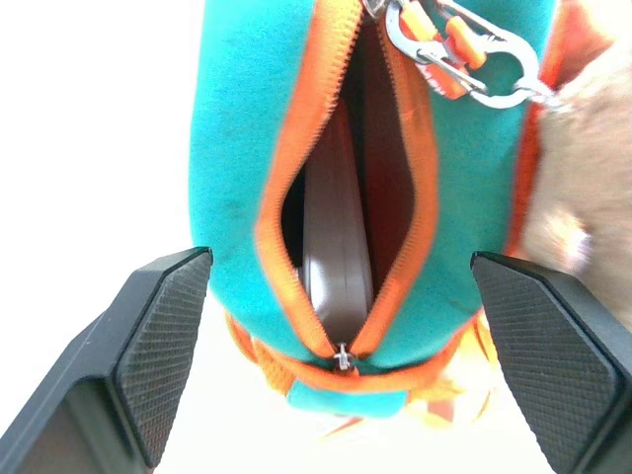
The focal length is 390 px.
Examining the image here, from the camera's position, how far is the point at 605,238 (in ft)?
0.259

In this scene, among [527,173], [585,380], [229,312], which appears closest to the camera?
[585,380]

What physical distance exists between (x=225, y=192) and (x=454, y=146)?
0.192ft

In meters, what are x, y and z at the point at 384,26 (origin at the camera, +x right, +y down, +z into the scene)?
(0.015, -0.048, 0.087)

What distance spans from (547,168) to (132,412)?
0.315 ft

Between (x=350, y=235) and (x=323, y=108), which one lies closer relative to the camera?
(x=323, y=108)

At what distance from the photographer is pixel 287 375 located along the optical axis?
0.467 ft

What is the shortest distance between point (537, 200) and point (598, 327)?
3.8cm

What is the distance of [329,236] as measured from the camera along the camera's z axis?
0.132 m

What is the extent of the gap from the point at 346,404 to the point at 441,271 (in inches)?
2.56

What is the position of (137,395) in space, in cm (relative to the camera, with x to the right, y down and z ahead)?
(-2.9, 2.5, 6.2)

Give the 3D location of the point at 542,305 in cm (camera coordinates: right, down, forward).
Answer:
(4.3, 1.3, 7.3)

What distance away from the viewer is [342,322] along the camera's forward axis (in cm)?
13.0

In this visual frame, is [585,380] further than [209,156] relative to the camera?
No

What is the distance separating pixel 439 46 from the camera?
8.4cm

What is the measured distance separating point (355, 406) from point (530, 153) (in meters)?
0.103

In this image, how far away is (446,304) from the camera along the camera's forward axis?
0.373ft

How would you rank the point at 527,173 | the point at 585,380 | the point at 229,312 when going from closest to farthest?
1. the point at 585,380
2. the point at 527,173
3. the point at 229,312

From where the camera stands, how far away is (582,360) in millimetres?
63

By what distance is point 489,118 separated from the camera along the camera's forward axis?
89 mm

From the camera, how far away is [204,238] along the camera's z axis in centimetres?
10.9

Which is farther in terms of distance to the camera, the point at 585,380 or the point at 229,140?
the point at 229,140

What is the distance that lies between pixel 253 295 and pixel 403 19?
84 millimetres
